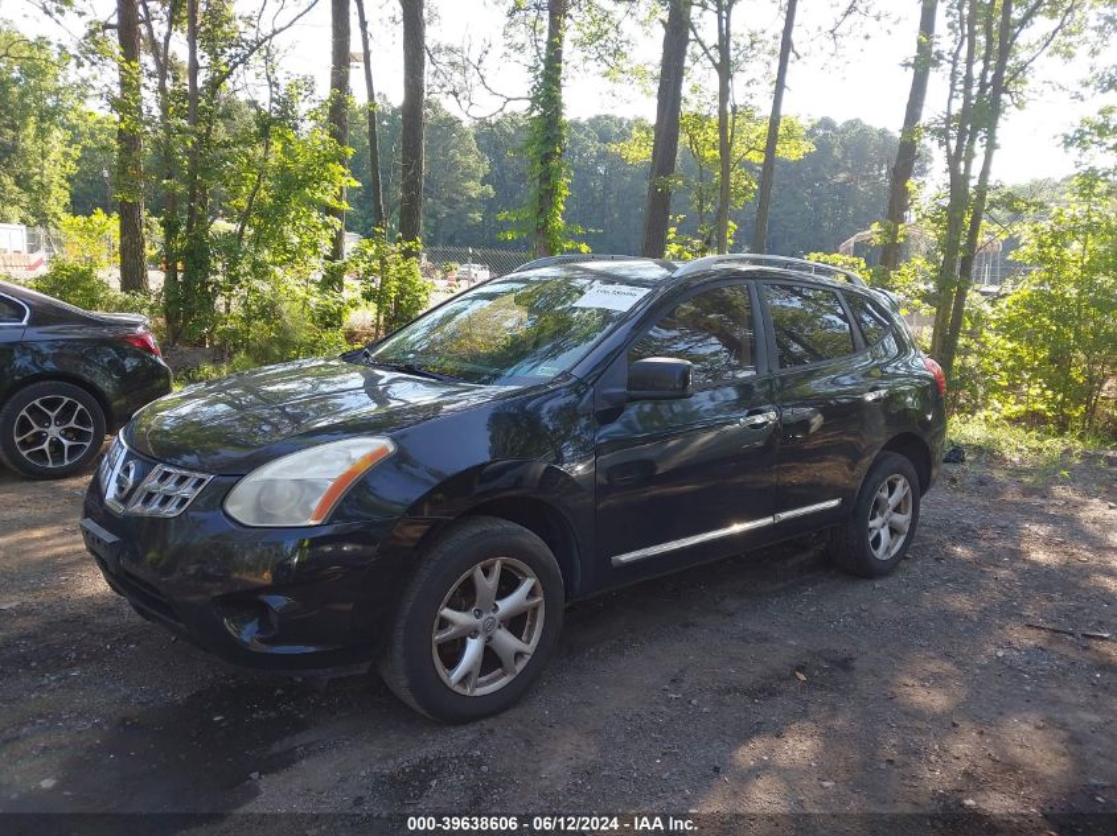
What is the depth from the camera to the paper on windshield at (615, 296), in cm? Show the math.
Opposite edges: (572, 305), (648, 288)
Physical size parallel to the image plane ≈ 36.8 cm
Size in the image = √((648 − 572)² + (305 − 288)²) = 78 px
Focal length ≈ 860 px
Depth = focal length × physical size ÷ size in the image = 860 × 36.8 ÷ 78 = 405.7 cm
